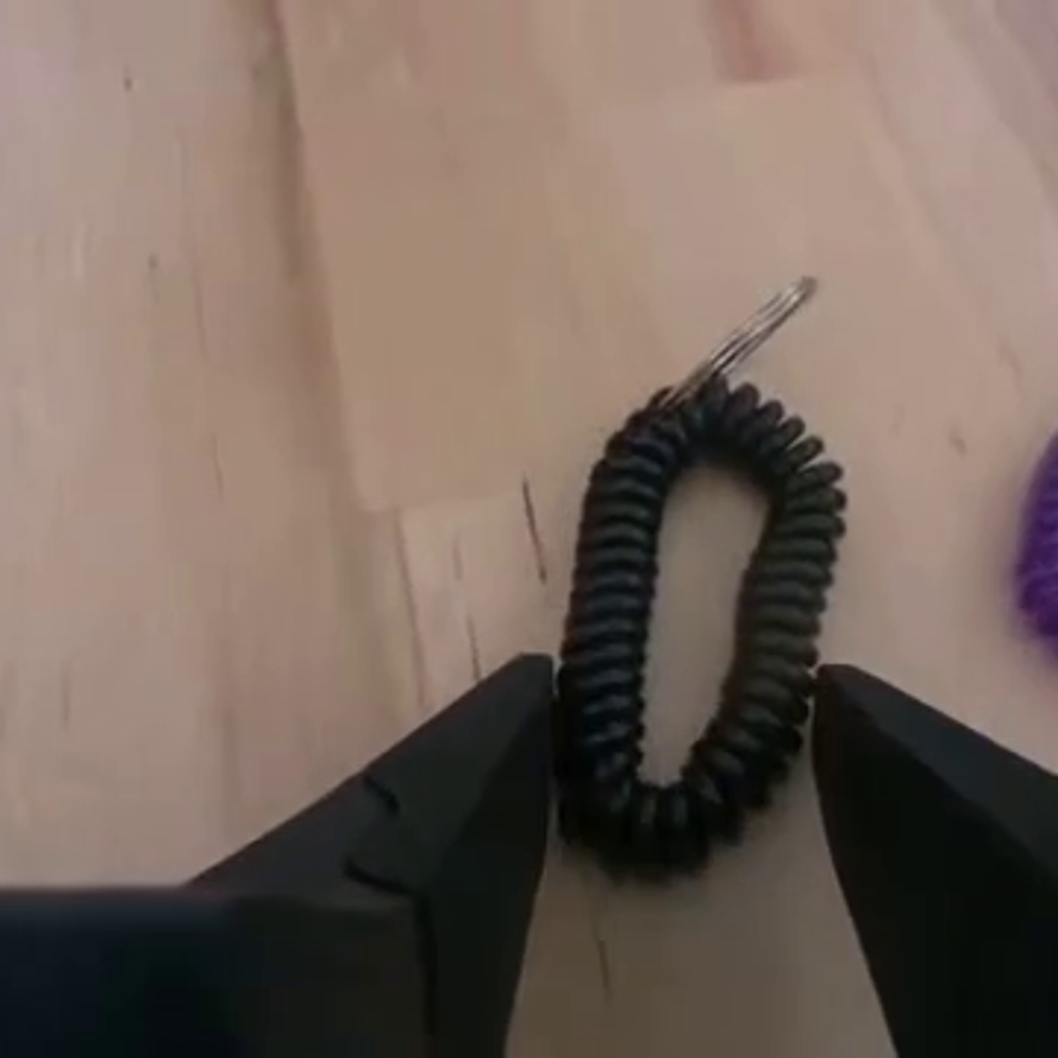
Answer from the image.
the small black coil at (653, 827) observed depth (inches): 4
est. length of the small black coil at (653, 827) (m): 0.06
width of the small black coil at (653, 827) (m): 0.03
